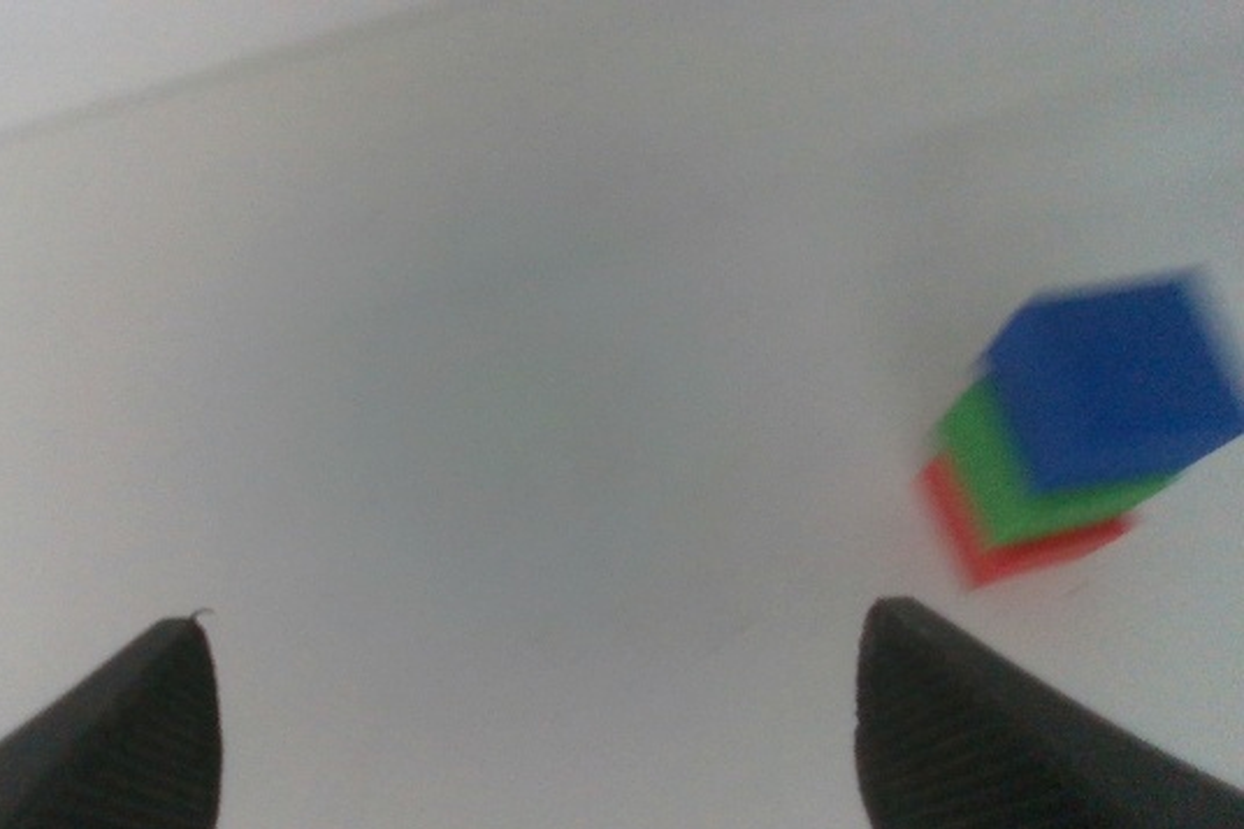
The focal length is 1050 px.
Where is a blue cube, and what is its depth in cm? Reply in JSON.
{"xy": [1108, 368], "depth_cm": 30.4}
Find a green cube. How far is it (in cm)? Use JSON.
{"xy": [1024, 514], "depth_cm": 34.7}
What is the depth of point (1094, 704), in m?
0.412
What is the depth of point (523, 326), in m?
0.502
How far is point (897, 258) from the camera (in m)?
0.492
